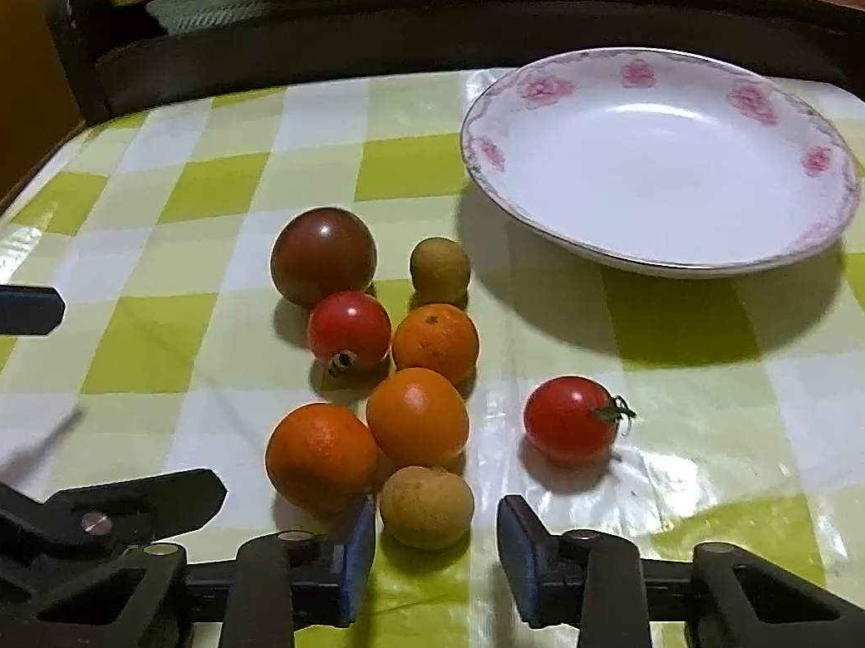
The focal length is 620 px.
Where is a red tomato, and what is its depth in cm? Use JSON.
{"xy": [571, 417], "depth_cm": 18.1}
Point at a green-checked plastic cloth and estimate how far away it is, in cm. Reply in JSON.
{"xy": [848, 413], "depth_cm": 18.6}
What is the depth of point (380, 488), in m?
0.19
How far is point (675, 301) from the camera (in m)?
0.23
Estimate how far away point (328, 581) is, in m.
0.09
